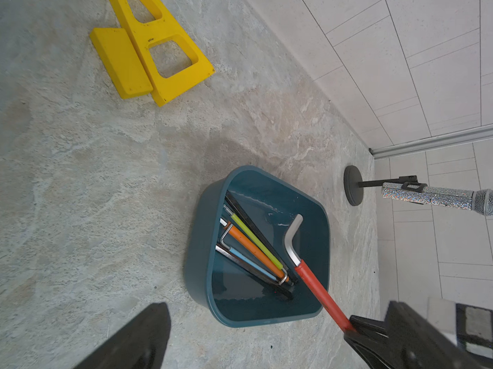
Prompt: Before the grasp: does the small yellow slab at 112,44 fit within a 8 cm grip aperture? Return a boolean.
Response: True

Prompt: Nearer to camera: the small yellow slab at 112,44, or the round black stand at 352,174? Use a full sentence.
Response: Between the small yellow slab at 112,44 and the round black stand at 352,174, the one more in the foreground is the small yellow slab.

